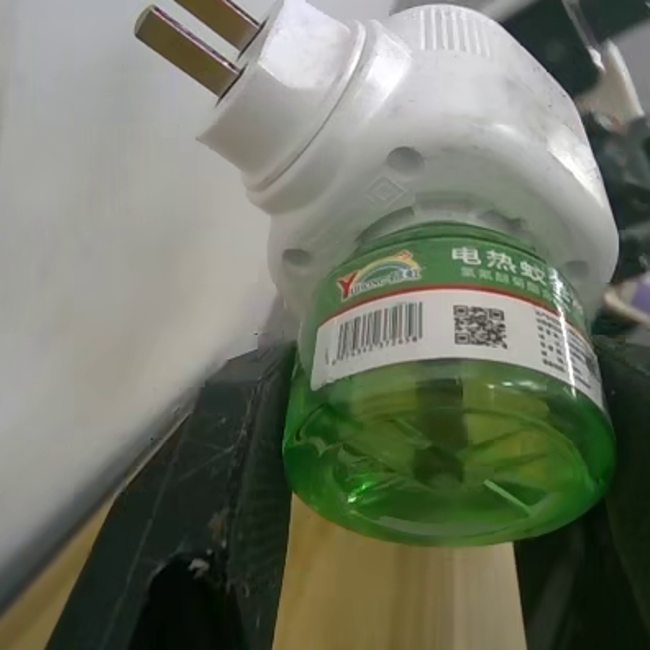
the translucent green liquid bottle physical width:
3.8 cm
